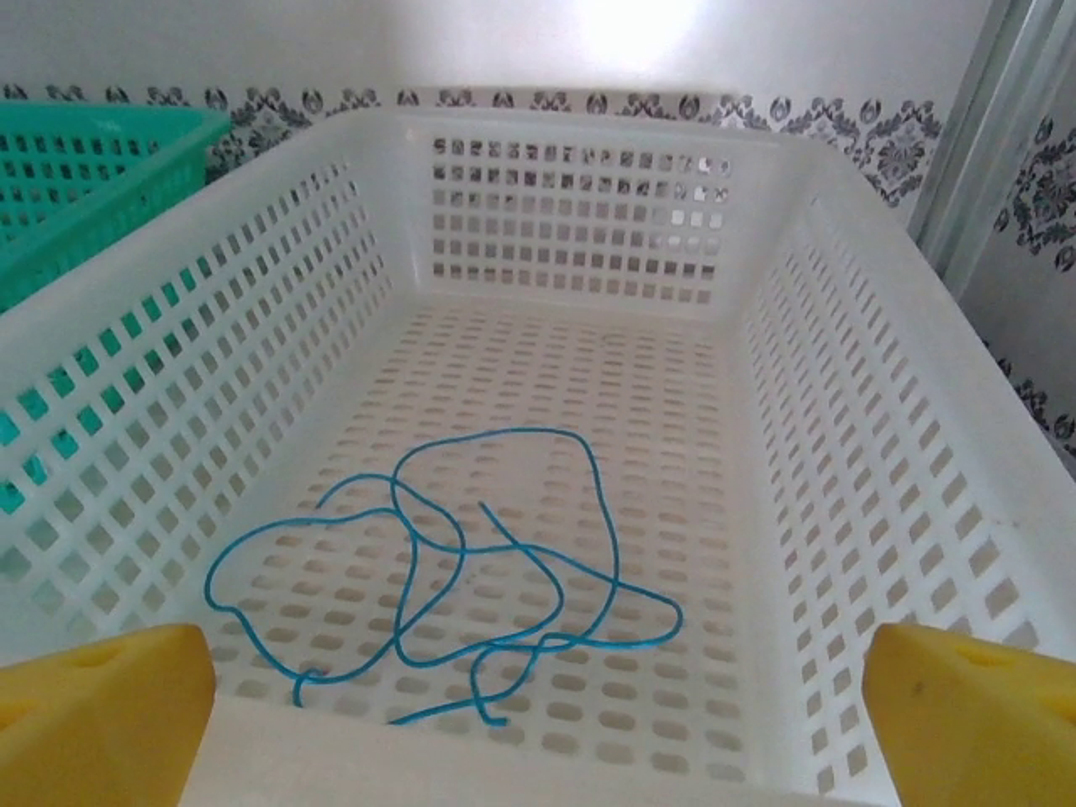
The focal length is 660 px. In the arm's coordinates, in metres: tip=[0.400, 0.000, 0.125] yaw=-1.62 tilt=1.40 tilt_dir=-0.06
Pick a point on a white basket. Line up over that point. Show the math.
White basket: at (572, 202)
Going straight down, the gripper lands at: (540, 749)
Error right in the image ≈ 0.020 m
Error up in the image ≈ 0.286 m
Image right, in the arm's axes = (cos(yaw), sin(yaw)) = (cos(-1.62), sin(-1.62)) = (-0.049, -0.999)
Image up, in the arm's axes = (-sin(yaw), cos(yaw)) = (0.999, -0.049)
Move = error right * image right + error up * image up = 0.020 * (-0.049, -0.999) + 0.286 * (0.999, -0.049) = (0.285, -0.034) m
Target = tip + move = (0.400, 0.000) + (0.285, -0.034) = (0.685, -0.034) m
Distance to move = sqrt(0.285^2 + (-0.034)^2) = 0.287 m
Lined up already (within 0.02 m)? 0.287 >= 0.02, so no
